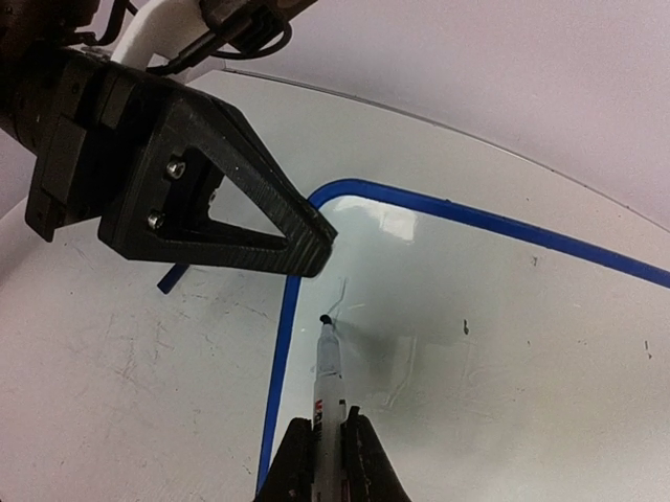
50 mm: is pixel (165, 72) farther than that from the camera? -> yes
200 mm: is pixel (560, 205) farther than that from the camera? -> yes
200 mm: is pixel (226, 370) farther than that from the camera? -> yes
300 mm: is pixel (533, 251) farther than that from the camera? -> no
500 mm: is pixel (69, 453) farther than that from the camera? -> no
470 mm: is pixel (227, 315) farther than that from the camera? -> no
